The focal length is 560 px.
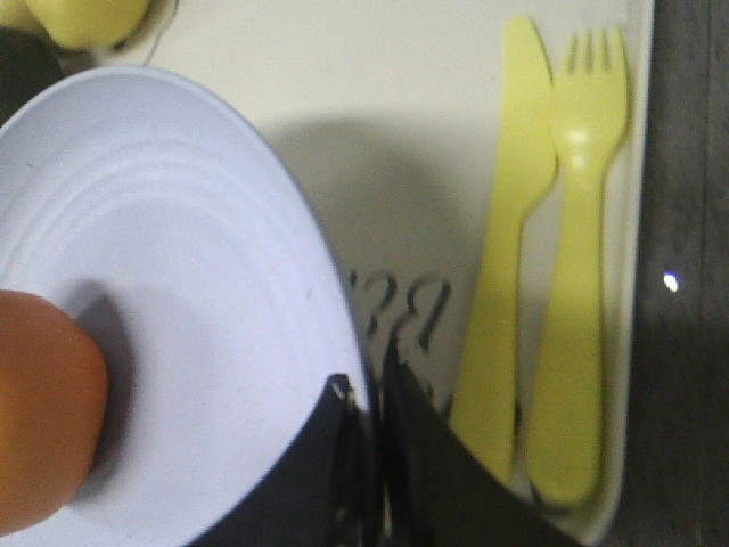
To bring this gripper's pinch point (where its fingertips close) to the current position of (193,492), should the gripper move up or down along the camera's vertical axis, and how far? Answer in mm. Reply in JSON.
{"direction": "down", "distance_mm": 32}

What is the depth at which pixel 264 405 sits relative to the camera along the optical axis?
0.477ft

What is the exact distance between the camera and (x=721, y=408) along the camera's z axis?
16.7 centimetres

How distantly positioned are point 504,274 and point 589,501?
0.075m

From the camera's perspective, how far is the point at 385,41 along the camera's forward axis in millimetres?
252

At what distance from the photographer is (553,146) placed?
0.202m

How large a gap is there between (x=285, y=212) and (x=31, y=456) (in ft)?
0.309

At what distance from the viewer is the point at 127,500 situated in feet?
0.551

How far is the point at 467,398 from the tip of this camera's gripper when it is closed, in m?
0.084

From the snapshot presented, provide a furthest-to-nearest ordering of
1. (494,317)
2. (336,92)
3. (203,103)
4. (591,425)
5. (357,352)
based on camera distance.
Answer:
(336,92) > (494,317) > (591,425) > (203,103) > (357,352)

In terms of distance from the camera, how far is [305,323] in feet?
0.447

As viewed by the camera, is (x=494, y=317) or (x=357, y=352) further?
(x=494, y=317)

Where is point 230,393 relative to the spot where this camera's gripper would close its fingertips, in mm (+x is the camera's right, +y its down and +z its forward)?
(-38, 4, 36)

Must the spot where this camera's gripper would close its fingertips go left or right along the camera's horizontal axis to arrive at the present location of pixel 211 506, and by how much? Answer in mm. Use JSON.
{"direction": "left", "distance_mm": 43}

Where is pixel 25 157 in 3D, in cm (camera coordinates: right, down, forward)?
(-11.1, -3.4, 18.7)

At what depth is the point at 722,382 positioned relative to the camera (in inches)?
6.65

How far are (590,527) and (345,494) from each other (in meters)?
0.121

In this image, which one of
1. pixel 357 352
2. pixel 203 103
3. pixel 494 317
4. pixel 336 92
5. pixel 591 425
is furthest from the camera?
pixel 336 92

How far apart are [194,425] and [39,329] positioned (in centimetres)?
5.3

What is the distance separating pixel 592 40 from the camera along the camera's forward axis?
8.15 inches

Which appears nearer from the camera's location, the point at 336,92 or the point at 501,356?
the point at 501,356

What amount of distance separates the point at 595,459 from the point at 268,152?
5.13 inches

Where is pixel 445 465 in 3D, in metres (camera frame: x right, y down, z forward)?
(0.012, 0.028, 0.078)

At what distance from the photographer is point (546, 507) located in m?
0.173

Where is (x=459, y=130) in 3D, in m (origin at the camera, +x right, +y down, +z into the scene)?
(0.039, -0.052, 0.225)

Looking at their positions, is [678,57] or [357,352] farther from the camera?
[678,57]

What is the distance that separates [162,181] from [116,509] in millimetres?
99
